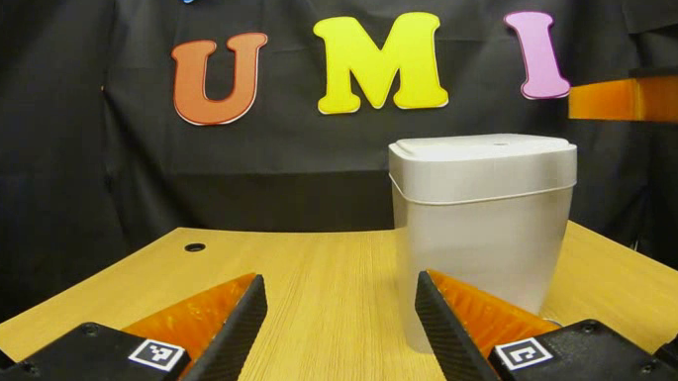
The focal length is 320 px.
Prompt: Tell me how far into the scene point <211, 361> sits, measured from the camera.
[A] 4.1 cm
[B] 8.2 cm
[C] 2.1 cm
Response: B

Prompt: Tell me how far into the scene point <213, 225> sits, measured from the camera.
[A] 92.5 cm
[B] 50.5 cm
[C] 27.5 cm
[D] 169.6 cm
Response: A

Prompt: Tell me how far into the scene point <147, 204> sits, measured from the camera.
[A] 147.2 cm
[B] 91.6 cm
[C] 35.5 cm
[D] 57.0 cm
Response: B

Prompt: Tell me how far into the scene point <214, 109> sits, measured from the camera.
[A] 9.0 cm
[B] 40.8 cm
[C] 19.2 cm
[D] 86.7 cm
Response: D

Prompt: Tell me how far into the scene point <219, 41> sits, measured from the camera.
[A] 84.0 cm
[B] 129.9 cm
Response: A

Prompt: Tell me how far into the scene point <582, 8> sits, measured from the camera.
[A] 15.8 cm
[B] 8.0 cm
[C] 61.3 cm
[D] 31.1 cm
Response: C

